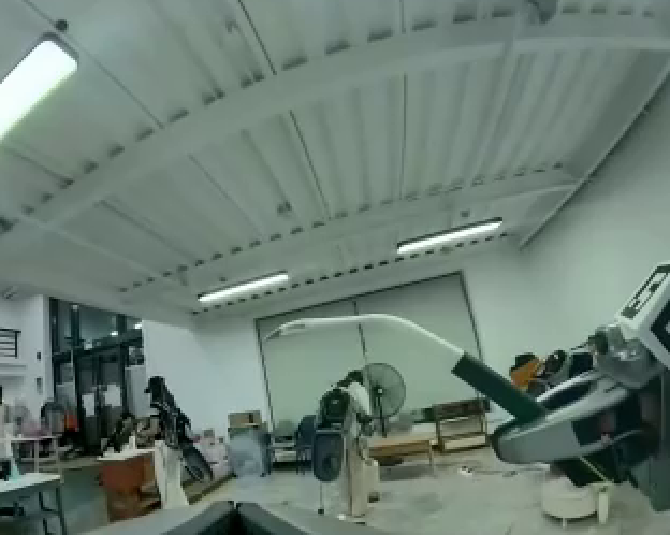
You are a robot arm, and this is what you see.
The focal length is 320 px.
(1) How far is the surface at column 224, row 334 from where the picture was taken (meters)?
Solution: Maybe 5.171 meters.
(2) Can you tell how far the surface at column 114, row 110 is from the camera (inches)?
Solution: Maybe 61.7 inches.
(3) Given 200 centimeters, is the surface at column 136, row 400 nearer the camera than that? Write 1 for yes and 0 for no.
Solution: 0
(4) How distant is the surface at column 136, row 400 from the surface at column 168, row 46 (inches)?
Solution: Close to 211.8 inches.
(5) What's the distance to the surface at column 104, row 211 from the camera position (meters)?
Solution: I'd estimate 2.296 meters.
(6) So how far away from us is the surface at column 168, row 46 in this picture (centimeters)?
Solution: Around 138.5 centimeters.
